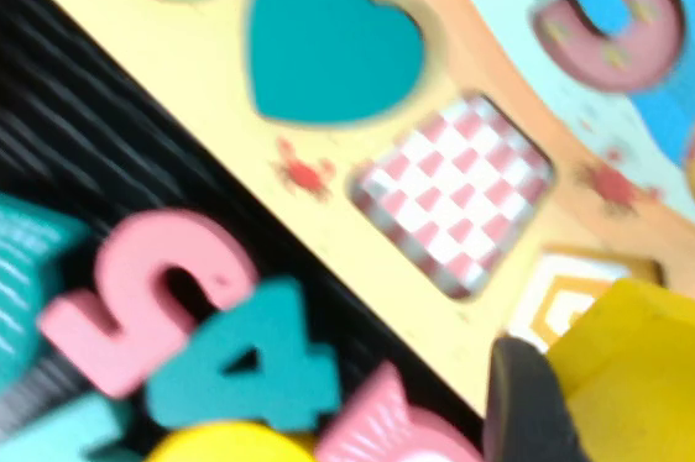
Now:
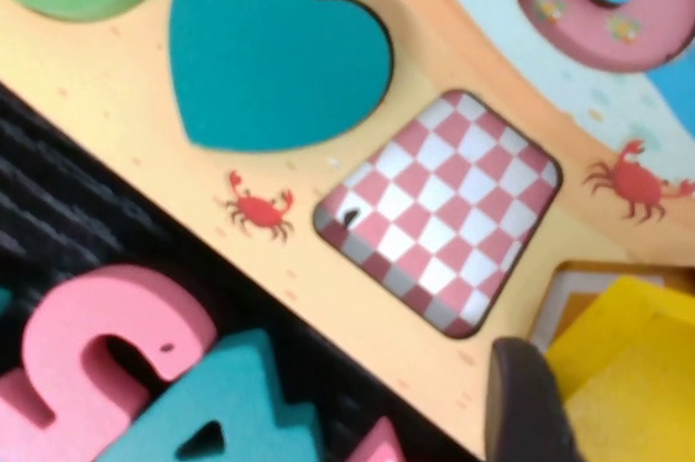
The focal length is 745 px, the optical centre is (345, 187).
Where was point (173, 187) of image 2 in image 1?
[235, 149]
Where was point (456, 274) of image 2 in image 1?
[461, 248]
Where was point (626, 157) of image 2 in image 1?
[608, 164]
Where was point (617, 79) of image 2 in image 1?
[606, 98]
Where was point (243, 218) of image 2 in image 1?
[290, 180]
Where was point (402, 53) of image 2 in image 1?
[432, 55]
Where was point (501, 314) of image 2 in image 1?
[496, 285]
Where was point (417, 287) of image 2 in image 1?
[428, 255]
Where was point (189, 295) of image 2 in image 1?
[239, 240]
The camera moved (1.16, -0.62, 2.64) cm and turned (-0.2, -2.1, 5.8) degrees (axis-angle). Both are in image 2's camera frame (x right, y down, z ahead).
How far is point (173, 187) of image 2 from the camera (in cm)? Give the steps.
Match in image 1: (235, 149)
Lens distortion: small
Corrected for the turn = (235, 149) rotated by (0.2, 2.1, -5.8) degrees = (259, 156)
Parallax in x = 259 - 173 = 86 px
Pixels from centre = 259 - 345 = -86 px
Depth = (focal length · move right - pixels from centre · move ahead) / parallax = (745 · 1.16 - (-86) · 2.64) / 86 = (864.2 - (-227.04)) / 86 = 1091.24 / 86 = 12.7 cm
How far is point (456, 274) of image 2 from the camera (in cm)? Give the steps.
Match in image 1: (461, 248)
Lens distortion: small
Corrected for the turn = (461, 248) rotated by (0.2, 2.1, -5.8) degrees = (495, 232)
Parallax in y = 232 - 274 = -42 px
Pixels from centre = 232 - 187 = 45 px
Depth = (focal length · move down - pixels from centre · move ahead) / parallax = (745 · (-0.62) - 45 · 2.64) / (-42) = (-461.9 - 118.8) / (-42) = -580.7 / (-42) = 13.8 cm
